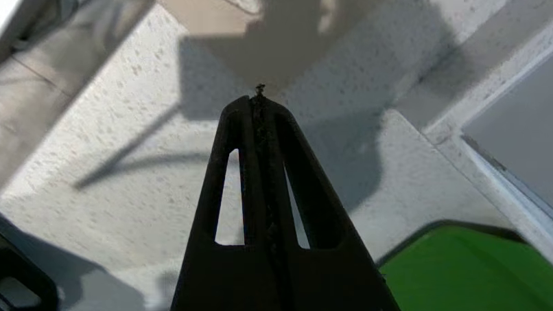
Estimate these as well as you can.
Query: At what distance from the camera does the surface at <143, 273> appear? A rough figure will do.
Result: Estimated at 35 cm.
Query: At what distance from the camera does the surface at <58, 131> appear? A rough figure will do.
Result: Estimated at 28 cm.
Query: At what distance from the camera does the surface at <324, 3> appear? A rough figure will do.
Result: Estimated at 27 cm.
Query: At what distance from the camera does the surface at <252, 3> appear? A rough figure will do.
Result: Estimated at 26 cm.
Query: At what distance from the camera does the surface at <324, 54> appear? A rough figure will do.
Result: Estimated at 28 cm.
